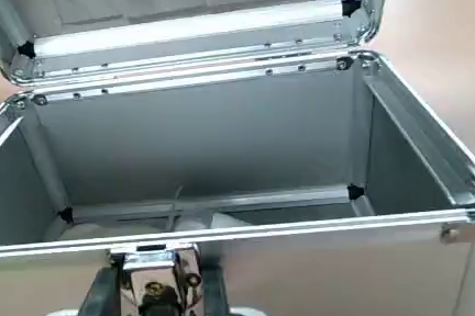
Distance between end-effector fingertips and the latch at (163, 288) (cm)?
Measured at the fingertips, my distance to the latch at (163, 288) is 1.3 centimeters.

